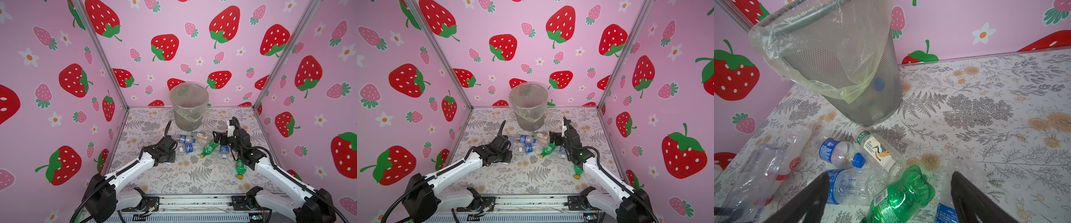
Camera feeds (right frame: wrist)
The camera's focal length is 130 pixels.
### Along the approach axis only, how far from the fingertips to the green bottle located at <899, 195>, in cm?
7 cm

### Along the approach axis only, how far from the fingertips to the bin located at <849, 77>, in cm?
15 cm

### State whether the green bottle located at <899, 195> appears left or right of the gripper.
Right

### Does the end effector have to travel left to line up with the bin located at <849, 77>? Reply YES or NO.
YES

